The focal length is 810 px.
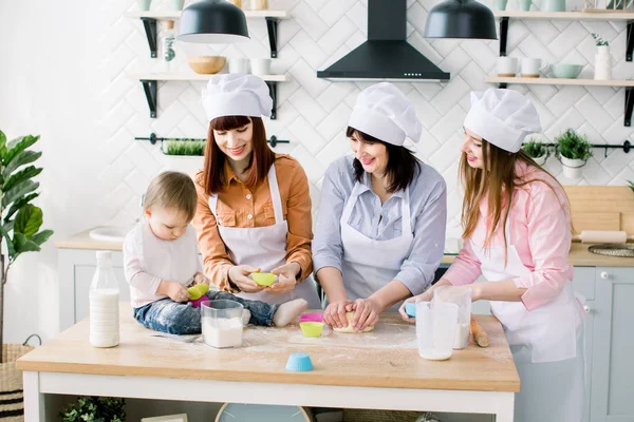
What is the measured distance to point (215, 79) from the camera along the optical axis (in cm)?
271

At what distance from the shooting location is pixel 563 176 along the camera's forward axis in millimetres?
4445

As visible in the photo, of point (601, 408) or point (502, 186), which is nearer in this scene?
point (502, 186)

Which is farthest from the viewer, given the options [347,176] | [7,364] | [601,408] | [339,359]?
[601,408]

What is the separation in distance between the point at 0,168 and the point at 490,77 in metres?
2.52

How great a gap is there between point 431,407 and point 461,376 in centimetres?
11

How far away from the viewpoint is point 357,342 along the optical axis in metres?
2.28

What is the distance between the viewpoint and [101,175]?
4.66 meters

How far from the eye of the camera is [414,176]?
8.77 feet

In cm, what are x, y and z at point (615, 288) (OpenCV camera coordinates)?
(143, 37, 387)

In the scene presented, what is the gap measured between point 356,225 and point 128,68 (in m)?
2.39

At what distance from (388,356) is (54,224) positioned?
3052mm

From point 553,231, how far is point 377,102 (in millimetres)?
673

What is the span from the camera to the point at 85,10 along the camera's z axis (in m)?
4.55

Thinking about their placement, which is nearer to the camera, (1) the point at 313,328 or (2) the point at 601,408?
(1) the point at 313,328

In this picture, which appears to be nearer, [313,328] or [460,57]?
[313,328]

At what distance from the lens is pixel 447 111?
4438mm

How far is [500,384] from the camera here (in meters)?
1.98

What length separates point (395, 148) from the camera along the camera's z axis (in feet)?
8.66

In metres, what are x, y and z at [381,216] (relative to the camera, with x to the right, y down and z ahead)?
(0.22, 0.02, 2.69)

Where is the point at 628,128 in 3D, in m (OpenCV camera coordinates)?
(1.68, -0.45, 4.38)

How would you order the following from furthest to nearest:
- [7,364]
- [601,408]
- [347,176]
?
[601,408] > [7,364] > [347,176]

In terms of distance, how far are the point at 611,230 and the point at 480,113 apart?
224 centimetres
